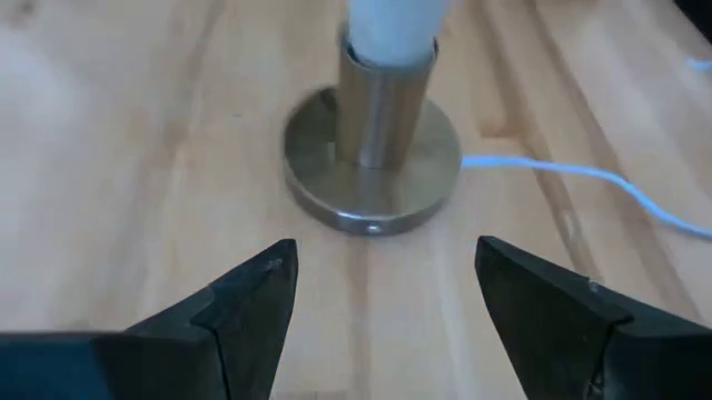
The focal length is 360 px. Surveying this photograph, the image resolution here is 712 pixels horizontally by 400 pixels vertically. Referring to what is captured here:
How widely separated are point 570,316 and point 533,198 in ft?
0.56

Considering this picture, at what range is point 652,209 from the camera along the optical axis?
0.22 metres

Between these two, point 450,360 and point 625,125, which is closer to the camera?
point 450,360

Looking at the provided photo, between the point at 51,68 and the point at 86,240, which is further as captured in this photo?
the point at 51,68

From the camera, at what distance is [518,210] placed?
0.21 meters

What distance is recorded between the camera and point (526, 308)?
81 millimetres

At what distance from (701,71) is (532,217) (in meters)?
0.24

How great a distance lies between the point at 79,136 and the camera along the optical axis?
22.2 centimetres

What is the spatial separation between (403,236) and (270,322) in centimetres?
12.7

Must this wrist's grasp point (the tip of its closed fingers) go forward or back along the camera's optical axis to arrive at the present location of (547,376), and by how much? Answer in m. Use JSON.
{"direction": "back", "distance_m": 0.034}

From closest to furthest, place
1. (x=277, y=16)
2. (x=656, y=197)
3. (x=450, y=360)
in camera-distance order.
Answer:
(x=450, y=360) → (x=656, y=197) → (x=277, y=16)

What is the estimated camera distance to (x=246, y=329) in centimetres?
7.0

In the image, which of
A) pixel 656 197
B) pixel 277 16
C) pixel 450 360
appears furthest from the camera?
pixel 277 16

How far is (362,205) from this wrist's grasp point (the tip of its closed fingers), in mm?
83

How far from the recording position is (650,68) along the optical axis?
0.30 meters

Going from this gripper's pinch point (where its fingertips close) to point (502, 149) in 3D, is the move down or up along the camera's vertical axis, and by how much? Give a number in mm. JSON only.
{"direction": "up", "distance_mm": 53}

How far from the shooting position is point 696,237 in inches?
8.26

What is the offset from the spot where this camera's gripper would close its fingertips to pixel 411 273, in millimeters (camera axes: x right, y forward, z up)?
(20, 79, -19)

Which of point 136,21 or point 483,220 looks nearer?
point 483,220

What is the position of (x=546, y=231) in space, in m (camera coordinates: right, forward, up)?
(0.111, 0.207, -0.017)

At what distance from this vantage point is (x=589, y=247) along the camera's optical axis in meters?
0.20

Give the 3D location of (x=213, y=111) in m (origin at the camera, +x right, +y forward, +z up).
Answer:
(-0.093, 0.241, 0.060)

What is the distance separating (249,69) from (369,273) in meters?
0.18

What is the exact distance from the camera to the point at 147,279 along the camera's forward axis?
17.6cm

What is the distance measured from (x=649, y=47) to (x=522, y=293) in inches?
14.15

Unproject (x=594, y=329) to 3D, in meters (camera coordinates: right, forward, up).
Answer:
(0.041, 0.061, -0.022)

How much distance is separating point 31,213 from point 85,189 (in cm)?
2.7
